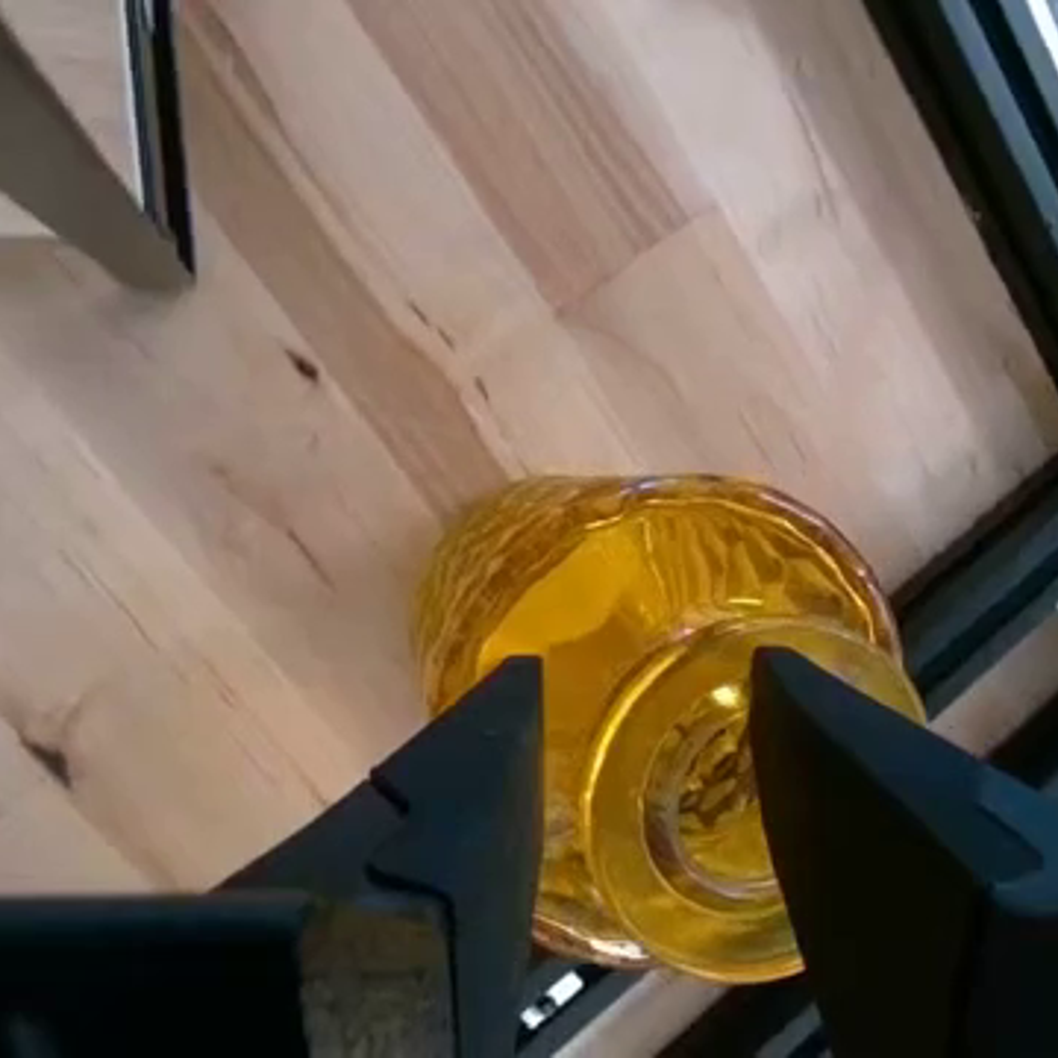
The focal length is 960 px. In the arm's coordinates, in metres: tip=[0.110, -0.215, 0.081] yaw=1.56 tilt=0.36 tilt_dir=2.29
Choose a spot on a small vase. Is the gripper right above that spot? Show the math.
Small vase: pixel (656, 747)
Where the gripper would land: (653, 688)
Gap right in the image: about -0.001 m
Gap up in the image: about -0.006 m
Image right, in the arm's axes = (cos(yaw), sin(yaw)) = (cos(1.56), sin(1.56)) = (0.011, 1.000)
Image up, in the arm's axes = (-sin(yaw), cos(yaw)) = (-1.000, 0.011)
Move = gap right * image right + gap up * image up = -0.001 * (0.011, 1.000) + (-0.006) * (-1.000, 0.011) = (0.006, -0.001) m
New position = tip + move = (0.110, -0.215) + (0.006, -0.001) = (0.116, -0.216) m
Distance to move = sqrt(0.006^2 + (-0.001)^2) = 0.006 m
Lined up (within 0.02 m)? 0.006 < 0.02, so yes
